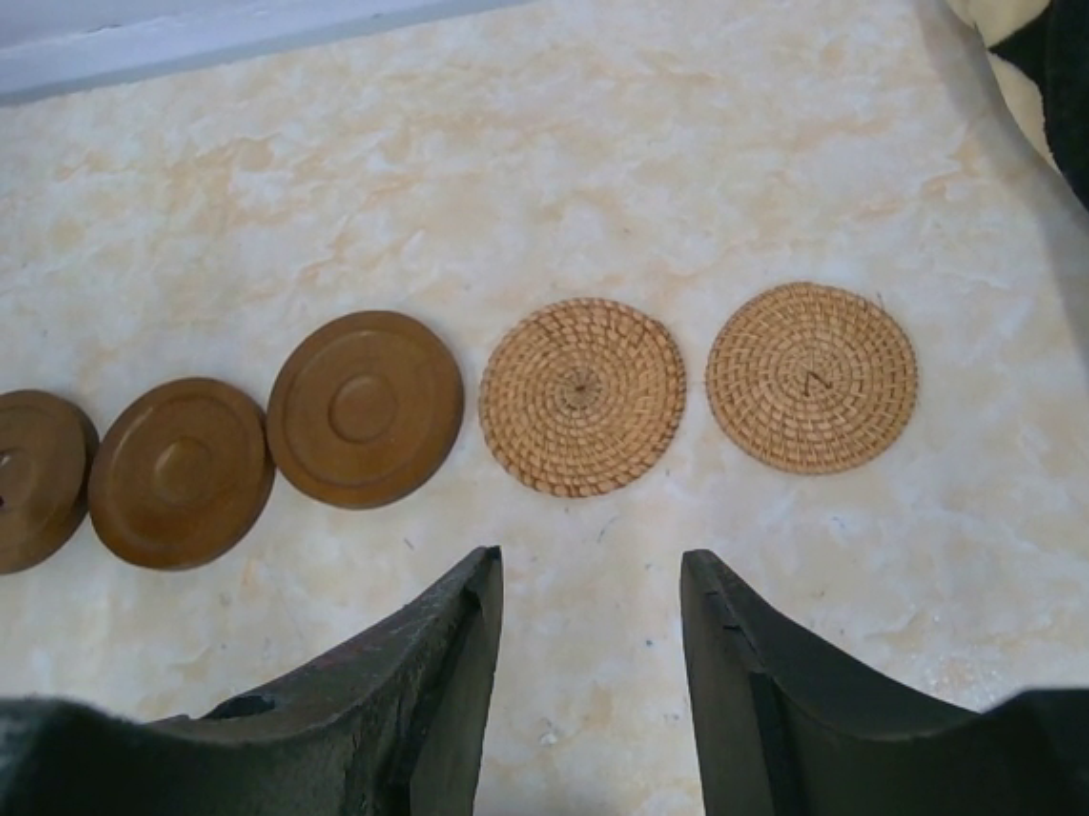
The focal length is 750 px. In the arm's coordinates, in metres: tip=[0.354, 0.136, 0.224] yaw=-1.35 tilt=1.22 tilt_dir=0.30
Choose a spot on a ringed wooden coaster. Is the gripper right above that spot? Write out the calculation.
Ringed wooden coaster: pixel (48, 439)
Where the gripper would land: (689, 658)
Error right in the image ≈ -0.365 m
Error up in the image ≈ 0.126 m
Image right, in the arm's axes = (cos(yaw), sin(yaw)) = (cos(-1.35), sin(-1.35)) = (0.219, -0.976)
Image up, in the arm's axes = (-sin(yaw), cos(yaw)) = (0.976, 0.219)
Move = error right × image right + error up × image up = -0.365 × (0.219, -0.976) + 0.126 × (0.976, 0.219) = (0.043, 0.384) m
Goal = tip + move = (0.354, 0.136) + (0.043, 0.384) = (0.397, 0.520) m
Distance to move = √(0.043² + 0.384²) = 0.386 m
Lined up (within 0.02 m)? 0.386 ≥ 0.02, so no
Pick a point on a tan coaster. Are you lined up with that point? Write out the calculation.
Tan coaster: pixel (582, 395)
Where the gripper would land: (689, 658)
Error right in the image ≈ -0.048 m
Error up in the image ≈ 0.130 m
Image right, in the arm's axes = (cos(yaw), sin(yaw)) = (cos(-1.35), sin(-1.35)) = (0.219, -0.976)
Image up, in the arm's axes = (-sin(yaw), cos(yaw)) = (0.976, 0.219)
Move = error right × image right + error up × image up = -0.048 × (0.219, -0.976) + 0.130 × (0.976, 0.219) = (0.116, 0.075) m
Goal = tip + move = (0.354, 0.136) + (0.116, 0.075) = (0.470, 0.211) m
Distance to move = √(0.116² + 0.075²) = 0.138 m
Lined up (within 0.02 m)? 0.138 ≥ 0.02, so no
